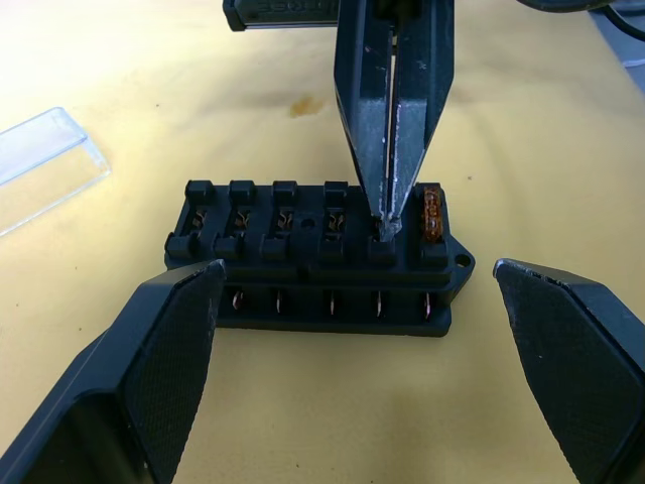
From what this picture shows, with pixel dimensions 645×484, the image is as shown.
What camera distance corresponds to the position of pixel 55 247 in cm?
16.5

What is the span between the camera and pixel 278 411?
0.120 metres

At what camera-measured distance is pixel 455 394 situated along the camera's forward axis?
4.62 inches

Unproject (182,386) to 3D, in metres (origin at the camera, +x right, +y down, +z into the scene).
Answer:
(-0.026, 0.028, 0.075)

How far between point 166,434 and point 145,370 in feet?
0.049

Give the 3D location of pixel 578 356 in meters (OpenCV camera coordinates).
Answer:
(0.046, 0.020, 0.069)

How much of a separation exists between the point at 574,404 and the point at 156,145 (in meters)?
0.196

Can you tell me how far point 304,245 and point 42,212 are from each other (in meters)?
0.134

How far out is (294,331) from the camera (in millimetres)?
132

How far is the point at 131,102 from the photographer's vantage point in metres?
0.220

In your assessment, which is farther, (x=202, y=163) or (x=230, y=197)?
(x=202, y=163)

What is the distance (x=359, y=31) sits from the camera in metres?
0.107

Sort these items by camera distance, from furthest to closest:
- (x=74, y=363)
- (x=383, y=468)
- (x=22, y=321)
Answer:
1. (x=22, y=321)
2. (x=383, y=468)
3. (x=74, y=363)

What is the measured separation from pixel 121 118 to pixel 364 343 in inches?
7.01

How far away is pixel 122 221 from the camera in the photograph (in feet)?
0.557

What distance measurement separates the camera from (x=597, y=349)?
65mm

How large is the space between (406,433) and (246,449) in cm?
4.6

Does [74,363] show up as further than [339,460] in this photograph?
No

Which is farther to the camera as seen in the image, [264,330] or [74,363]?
[264,330]

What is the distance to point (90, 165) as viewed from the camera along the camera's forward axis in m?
0.191

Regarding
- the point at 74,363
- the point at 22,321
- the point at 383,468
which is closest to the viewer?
the point at 74,363

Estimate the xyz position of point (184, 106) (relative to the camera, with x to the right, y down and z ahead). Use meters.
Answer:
(-0.075, -0.073, 0.214)

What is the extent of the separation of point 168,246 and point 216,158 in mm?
77
